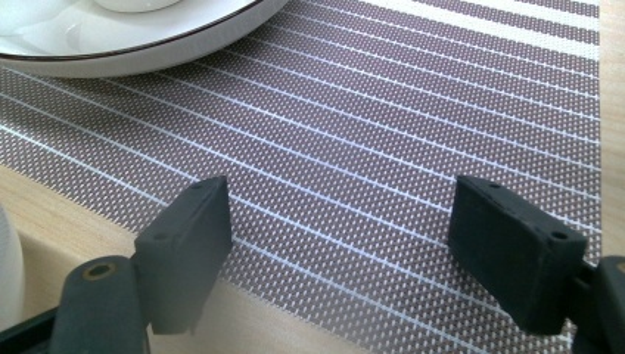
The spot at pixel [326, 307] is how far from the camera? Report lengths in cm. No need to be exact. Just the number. 10
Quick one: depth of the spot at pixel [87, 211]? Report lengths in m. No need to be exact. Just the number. 0.11
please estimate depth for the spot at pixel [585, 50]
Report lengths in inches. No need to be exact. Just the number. 6
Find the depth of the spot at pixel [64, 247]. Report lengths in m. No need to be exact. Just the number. 0.10
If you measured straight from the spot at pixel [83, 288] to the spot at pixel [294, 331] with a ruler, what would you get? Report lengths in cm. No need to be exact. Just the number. 6
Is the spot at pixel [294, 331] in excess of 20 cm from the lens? no
